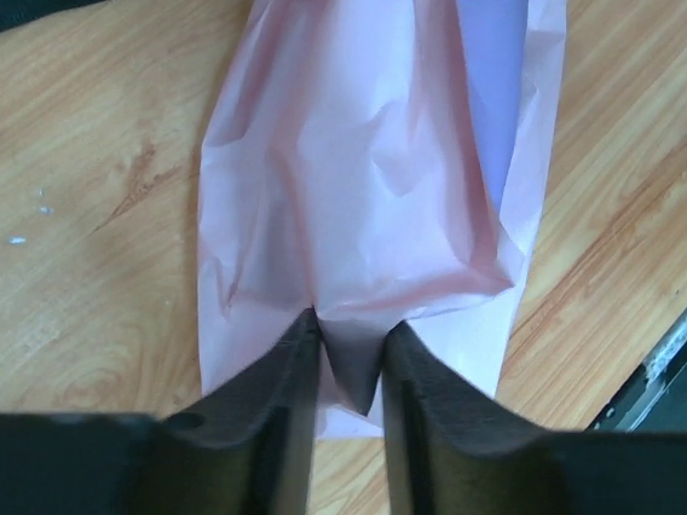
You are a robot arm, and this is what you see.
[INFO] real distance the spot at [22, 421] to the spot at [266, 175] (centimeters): 11.8
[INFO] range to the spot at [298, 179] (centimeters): 13.4
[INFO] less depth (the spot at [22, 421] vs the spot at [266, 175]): spot at [22, 421]
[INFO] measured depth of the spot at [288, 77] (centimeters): 14.4
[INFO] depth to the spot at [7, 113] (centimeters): 13.7
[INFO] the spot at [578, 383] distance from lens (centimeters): 23.1
